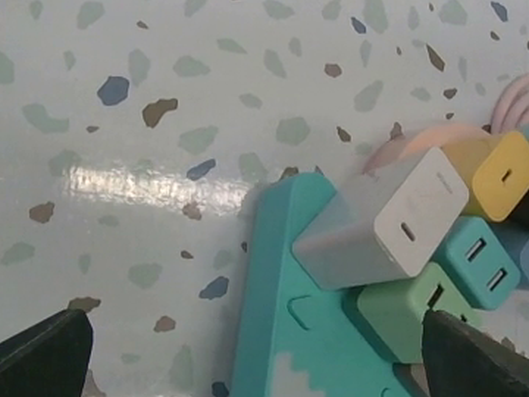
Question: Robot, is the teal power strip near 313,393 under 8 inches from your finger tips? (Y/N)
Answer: Y

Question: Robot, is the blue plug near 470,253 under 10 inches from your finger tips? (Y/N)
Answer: Y

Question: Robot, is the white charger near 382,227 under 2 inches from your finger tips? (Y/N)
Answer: N

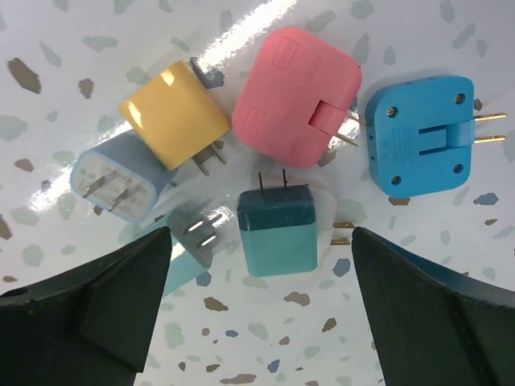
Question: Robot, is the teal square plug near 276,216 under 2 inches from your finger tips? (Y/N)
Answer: Y

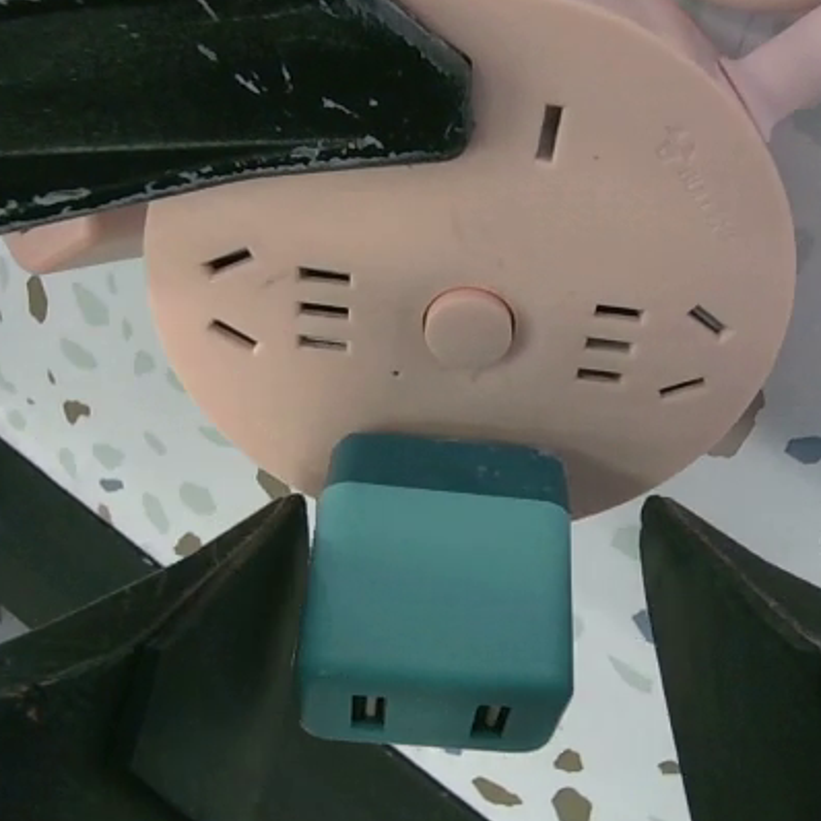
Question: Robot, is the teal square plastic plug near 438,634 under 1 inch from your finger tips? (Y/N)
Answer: N

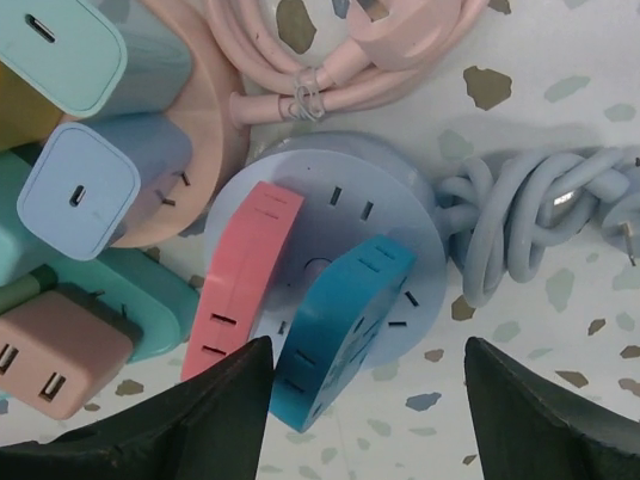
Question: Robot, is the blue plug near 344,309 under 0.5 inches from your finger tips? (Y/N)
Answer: N

